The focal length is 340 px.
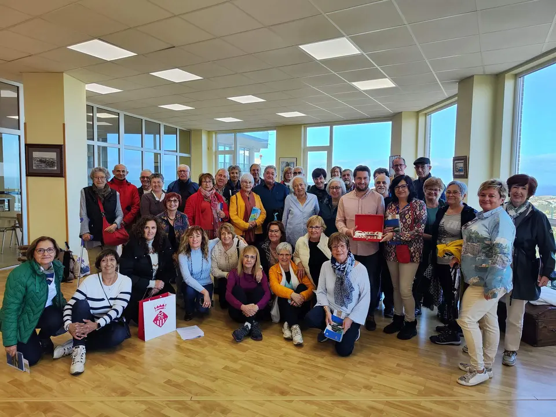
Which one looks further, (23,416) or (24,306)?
(24,306)

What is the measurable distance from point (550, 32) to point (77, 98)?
7.07 meters

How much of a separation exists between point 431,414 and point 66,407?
236 centimetres

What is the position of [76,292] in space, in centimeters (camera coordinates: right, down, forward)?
(-169, 71, 289)

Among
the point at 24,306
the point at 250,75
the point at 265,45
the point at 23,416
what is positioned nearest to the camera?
the point at 23,416

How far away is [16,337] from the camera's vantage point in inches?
102

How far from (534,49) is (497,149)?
1.62m

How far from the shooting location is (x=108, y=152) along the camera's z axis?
922 cm

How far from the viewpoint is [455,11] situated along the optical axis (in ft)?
11.6

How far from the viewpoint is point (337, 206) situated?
3732mm

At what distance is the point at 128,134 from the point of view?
9.75 m

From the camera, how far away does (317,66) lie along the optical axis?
5.37 meters

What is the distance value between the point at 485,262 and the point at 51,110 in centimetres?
657

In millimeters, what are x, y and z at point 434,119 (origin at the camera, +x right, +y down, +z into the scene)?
(3891, -2208, 8531)

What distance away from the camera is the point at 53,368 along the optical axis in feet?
8.91

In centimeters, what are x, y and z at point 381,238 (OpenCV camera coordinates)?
(97, 29, 322)

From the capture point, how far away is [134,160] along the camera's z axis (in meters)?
10.1

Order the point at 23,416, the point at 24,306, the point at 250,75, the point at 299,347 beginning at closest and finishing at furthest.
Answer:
the point at 23,416, the point at 24,306, the point at 299,347, the point at 250,75

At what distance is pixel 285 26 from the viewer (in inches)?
156

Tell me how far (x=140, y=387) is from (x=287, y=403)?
107 cm

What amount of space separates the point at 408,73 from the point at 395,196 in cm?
316

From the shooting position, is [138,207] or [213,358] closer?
[213,358]
